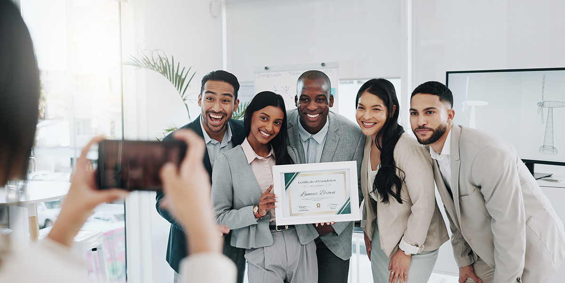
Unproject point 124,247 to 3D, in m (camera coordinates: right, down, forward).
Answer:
(-1.56, 1.04, 3.45)

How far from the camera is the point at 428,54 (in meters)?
3.61

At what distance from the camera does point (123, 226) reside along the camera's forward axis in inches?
134

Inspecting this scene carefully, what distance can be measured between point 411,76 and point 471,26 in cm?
71

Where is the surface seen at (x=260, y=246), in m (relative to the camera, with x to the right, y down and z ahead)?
(-0.12, 0.59, 1.98)

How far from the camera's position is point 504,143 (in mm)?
1894

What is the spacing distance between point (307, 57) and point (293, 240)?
2.71 metres

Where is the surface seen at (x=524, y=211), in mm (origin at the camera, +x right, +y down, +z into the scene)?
(1307, 376, 1892)

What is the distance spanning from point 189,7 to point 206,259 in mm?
4082

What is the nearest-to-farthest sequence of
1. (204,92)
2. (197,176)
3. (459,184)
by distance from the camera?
(197,176)
(459,184)
(204,92)

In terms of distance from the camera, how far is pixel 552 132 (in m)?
3.18

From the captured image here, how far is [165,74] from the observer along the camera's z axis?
10.8 feet

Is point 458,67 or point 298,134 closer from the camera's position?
point 298,134

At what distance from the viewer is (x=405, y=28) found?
12.1 ft

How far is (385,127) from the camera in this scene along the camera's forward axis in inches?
81.5

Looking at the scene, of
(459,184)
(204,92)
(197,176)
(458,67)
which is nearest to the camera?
(197,176)

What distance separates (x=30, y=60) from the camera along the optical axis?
45 centimetres

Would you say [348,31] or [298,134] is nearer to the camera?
[298,134]

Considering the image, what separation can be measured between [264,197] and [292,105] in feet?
6.67

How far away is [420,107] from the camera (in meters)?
1.96

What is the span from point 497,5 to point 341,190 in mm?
2633

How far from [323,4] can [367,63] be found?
89cm
